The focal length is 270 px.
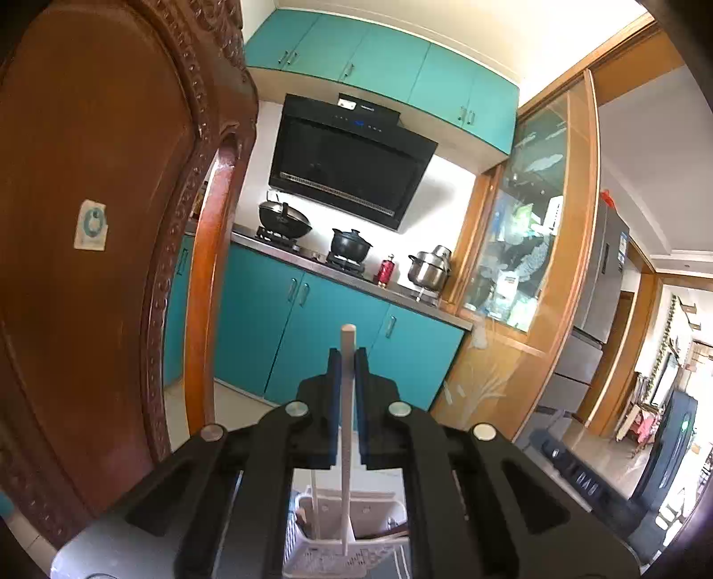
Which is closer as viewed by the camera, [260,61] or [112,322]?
[112,322]

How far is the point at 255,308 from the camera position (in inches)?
48.34

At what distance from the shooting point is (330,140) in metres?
1.39

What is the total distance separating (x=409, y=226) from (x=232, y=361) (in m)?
1.32

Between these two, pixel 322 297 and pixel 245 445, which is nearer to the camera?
pixel 245 445

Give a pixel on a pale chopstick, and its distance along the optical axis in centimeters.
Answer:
(346,401), 11.6 centimeters

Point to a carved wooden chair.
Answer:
(88, 223)

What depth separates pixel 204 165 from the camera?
18.4 cm

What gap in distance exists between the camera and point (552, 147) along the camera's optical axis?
88.5cm

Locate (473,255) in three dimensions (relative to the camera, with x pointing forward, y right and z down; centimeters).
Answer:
(153.2, 78.5, -19.1)

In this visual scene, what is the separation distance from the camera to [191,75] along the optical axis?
0.12m

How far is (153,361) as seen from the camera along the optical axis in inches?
6.06

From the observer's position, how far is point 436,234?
1.72 metres

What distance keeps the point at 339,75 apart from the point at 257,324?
4.620ft

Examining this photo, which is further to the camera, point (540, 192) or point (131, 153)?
point (540, 192)

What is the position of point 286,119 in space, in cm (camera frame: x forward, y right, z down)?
(132.8, -32.6, -95.5)

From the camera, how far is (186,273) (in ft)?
3.11

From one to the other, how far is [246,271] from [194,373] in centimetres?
101.5

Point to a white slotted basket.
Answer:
(311, 559)

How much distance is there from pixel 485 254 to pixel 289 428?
62.24 inches
